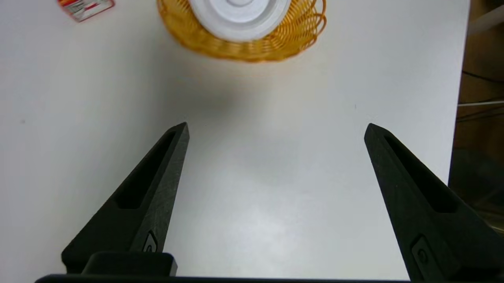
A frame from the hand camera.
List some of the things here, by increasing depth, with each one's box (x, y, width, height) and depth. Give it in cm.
- white plastic lid: [190, 0, 101, 42]; 27.8 cm
- yellow wicker basket: [157, 0, 170, 62]; 29.9 cm

